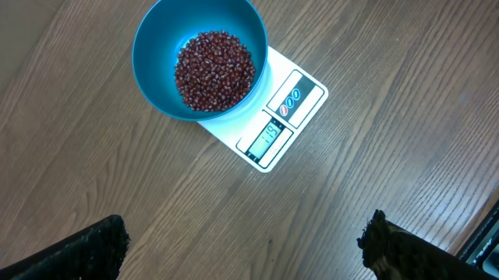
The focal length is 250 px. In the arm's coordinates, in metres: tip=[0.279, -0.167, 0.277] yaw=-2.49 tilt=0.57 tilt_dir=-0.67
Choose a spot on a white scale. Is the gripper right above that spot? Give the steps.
White scale: pixel (259, 129)
Going straight down, the gripper lands at: (279, 181)
Error right in the image: about -0.027 m
Error up in the image: about 0.073 m
Image right, in the arm's axes = (cos(yaw), sin(yaw)) = (cos(-2.49), sin(-2.49)) = (-0.795, -0.606)
Image up, in the arm's axes = (-sin(yaw), cos(yaw)) = (0.606, -0.795)
Move = error right * image right + error up * image up = -0.027 * (-0.795, -0.606) + 0.073 * (0.606, -0.795) = (0.066, -0.042) m
New position = tip + move = (0.279, -0.167) + (0.066, -0.042) = (0.345, -0.209) m
Distance to move = sqrt(0.066^2 + (-0.042)^2) = 0.078 m
Lined up (within 0.02 m)? 0.078 >= 0.02, so no
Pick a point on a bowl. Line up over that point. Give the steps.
Bowl: pixel (175, 19)
Going straight down, the gripper lands at: (279, 181)
Error right in the image: about -0.133 m
Error up in the image: about 0.216 m
Image right, in the arm's axes = (cos(yaw), sin(yaw)) = (cos(-2.49), sin(-2.49)) = (-0.795, -0.606)
Image up, in the arm's axes = (-sin(yaw), cos(yaw)) = (0.606, -0.795)
Move = error right * image right + error up * image up = -0.133 * (-0.795, -0.606) + 0.216 * (0.606, -0.795) = (0.237, -0.091) m
New position = tip + move = (0.279, -0.167) + (0.237, -0.091) = (0.516, -0.258) m
Distance to move = sqrt(0.237^2 + (-0.091)^2) = 0.254 m
Lined up already (within 0.02 m)? 0.254 >= 0.02, so no
